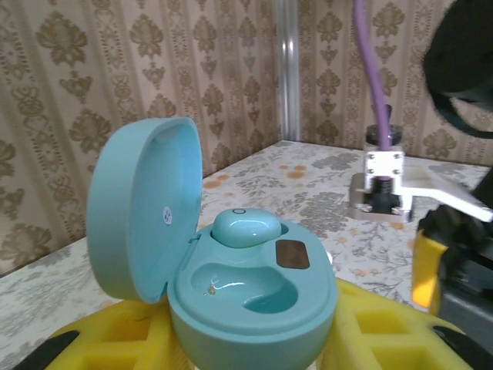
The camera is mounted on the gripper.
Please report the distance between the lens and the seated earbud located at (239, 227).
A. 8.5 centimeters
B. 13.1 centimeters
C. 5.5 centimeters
A. 8.5 centimeters
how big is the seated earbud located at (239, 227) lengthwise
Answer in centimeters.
2.0 centimeters
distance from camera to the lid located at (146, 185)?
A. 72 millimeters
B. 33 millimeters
A. 72 millimeters
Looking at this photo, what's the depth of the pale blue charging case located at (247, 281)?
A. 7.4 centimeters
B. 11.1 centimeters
A. 7.4 centimeters
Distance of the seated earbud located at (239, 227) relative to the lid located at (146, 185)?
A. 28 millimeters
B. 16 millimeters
A. 28 millimeters
